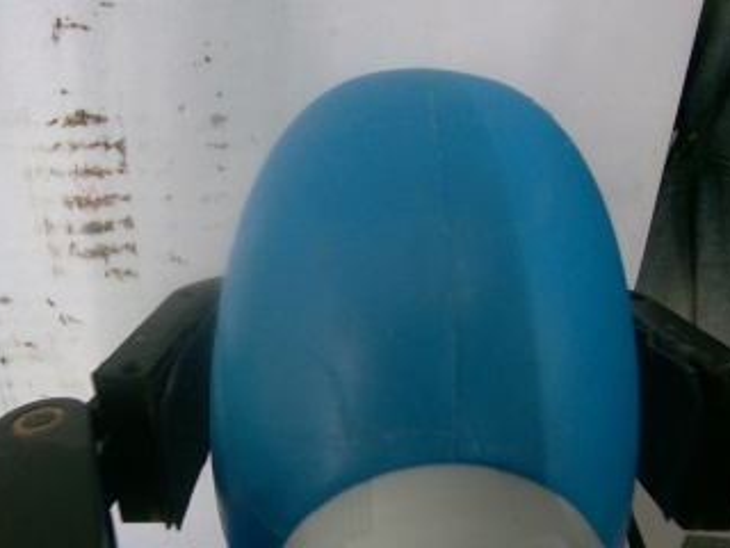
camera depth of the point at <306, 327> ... 0.065m
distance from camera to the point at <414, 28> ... 0.189m
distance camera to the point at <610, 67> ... 0.194m
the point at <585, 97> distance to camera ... 0.198m
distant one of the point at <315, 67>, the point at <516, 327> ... The point at <315, 67>
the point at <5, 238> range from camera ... 0.213m
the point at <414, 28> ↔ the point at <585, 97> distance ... 0.073m
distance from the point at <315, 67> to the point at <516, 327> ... 0.160m
